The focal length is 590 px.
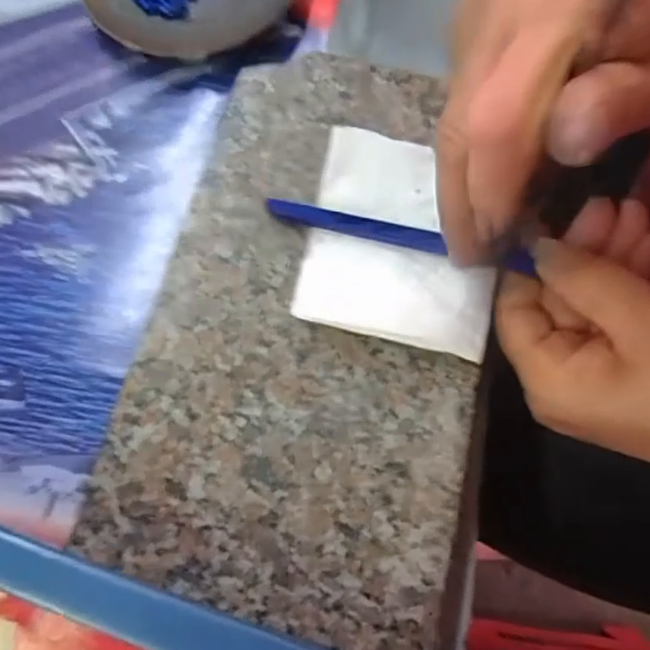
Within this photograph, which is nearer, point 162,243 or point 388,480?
point 388,480

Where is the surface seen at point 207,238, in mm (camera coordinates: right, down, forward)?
(-49, -36, 247)

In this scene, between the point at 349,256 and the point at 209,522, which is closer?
the point at 209,522

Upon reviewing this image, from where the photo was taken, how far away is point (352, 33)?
300 mm

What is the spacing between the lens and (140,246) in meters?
0.272

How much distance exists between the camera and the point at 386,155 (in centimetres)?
25.3

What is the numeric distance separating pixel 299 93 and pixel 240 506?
18.3cm

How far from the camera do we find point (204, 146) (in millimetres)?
291

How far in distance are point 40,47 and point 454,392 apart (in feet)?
0.900

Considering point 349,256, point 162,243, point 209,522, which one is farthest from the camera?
point 162,243

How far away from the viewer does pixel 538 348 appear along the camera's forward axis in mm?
222

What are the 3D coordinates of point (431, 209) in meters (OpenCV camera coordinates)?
(0.045, -0.049, 0.249)

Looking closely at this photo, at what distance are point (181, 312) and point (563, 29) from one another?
0.162m

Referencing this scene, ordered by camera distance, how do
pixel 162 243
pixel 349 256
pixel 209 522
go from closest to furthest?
1. pixel 209 522
2. pixel 349 256
3. pixel 162 243

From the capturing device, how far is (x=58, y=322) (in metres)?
0.260

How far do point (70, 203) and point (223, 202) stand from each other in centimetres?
8.3

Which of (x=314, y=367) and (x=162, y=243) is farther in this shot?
(x=162, y=243)

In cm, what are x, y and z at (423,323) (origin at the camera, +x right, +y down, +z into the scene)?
(3.8, 0.0, 22.9)

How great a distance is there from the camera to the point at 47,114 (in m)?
0.294

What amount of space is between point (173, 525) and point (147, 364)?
0.203 ft

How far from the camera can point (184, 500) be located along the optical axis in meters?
0.213

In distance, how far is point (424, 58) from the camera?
0.293 meters

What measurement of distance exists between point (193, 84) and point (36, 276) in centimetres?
12.5
